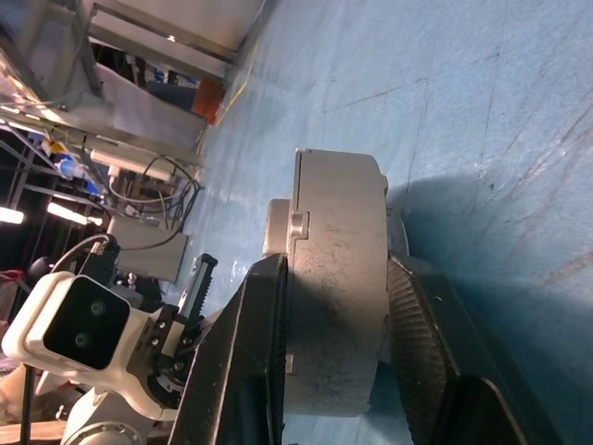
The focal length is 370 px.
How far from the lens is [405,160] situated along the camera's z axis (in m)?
0.160

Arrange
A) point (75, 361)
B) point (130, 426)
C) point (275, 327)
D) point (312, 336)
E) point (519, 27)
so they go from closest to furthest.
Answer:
point (275, 327)
point (312, 336)
point (519, 27)
point (75, 361)
point (130, 426)

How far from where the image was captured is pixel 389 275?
8.8 cm

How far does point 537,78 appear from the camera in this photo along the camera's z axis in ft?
0.359

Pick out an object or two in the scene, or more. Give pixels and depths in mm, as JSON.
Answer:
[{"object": "motor housing", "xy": [338, 306], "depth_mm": 90}]

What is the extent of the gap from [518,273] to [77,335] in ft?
0.672

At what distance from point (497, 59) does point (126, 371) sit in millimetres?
242

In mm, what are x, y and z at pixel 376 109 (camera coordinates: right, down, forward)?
(46, -61, 199)

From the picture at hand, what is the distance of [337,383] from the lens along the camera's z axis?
92 mm

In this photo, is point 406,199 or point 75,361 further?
point 75,361

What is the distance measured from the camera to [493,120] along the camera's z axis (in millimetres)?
120

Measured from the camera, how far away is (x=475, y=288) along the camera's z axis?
10.6 centimetres

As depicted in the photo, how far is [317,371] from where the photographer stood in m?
0.091

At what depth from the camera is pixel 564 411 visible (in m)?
0.078

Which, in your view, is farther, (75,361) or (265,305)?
(75,361)

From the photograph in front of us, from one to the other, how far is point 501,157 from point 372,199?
0.047 meters

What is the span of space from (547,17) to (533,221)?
6.7 cm

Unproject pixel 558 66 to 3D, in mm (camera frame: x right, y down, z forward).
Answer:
(76, -45, 104)
